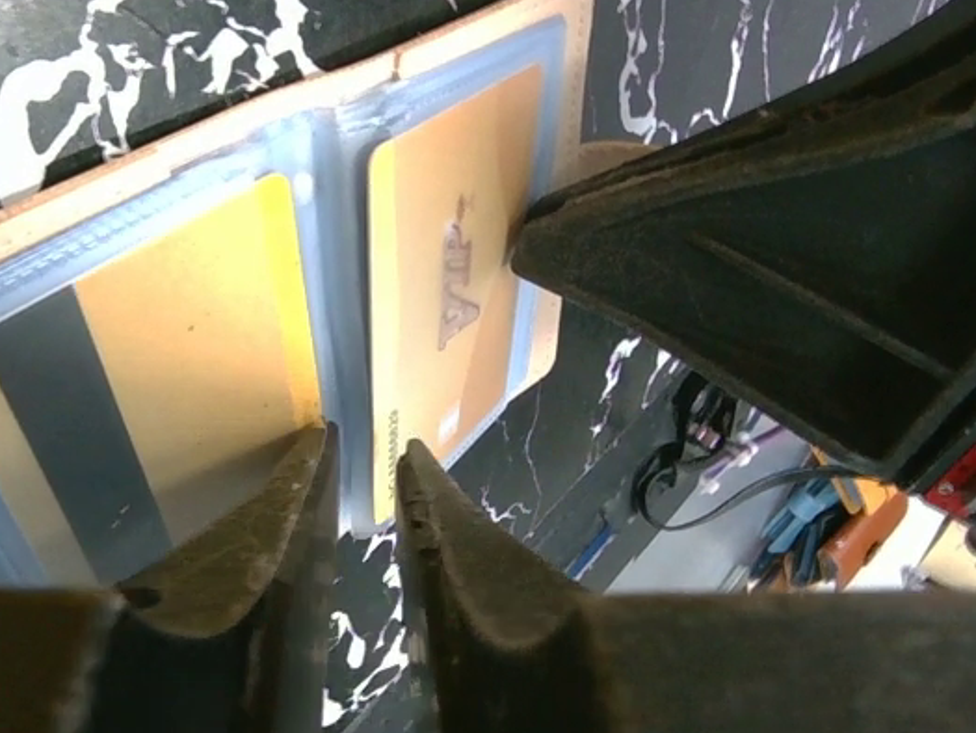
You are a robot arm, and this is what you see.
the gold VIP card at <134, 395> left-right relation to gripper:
left
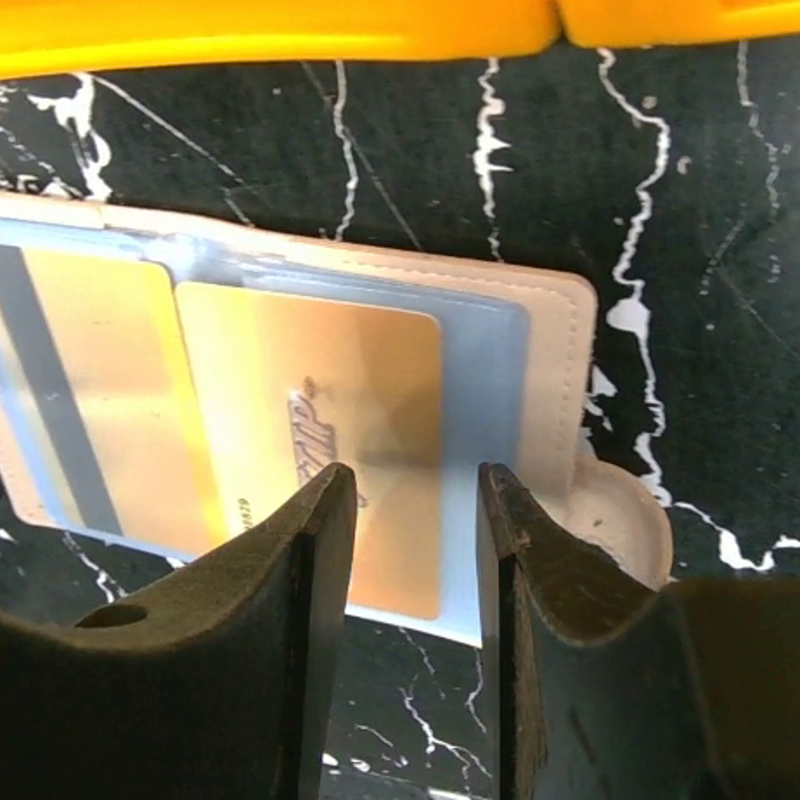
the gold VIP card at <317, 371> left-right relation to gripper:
left
